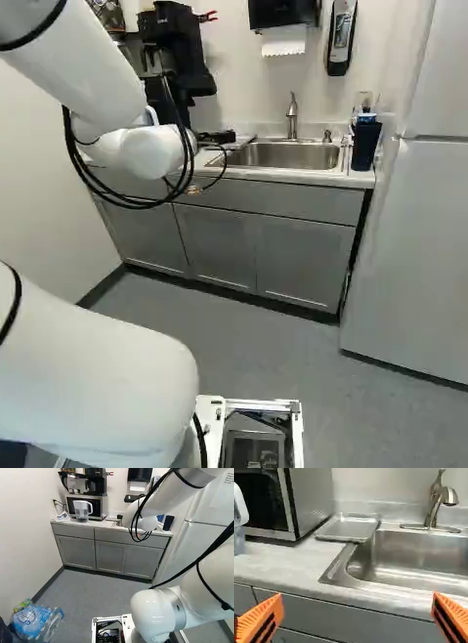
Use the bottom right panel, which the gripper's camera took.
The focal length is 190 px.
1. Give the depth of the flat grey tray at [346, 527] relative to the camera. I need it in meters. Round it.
Roughly 0.83 m.
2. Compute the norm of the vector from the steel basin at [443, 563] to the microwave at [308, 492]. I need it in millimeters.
Roughly 642 mm.
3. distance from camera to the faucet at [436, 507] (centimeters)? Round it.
Roughly 75 cm.
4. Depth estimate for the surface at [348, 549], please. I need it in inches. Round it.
Roughly 27 in.
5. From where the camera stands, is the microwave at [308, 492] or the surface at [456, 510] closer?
The microwave at [308, 492].
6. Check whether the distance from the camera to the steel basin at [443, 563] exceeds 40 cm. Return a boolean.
True
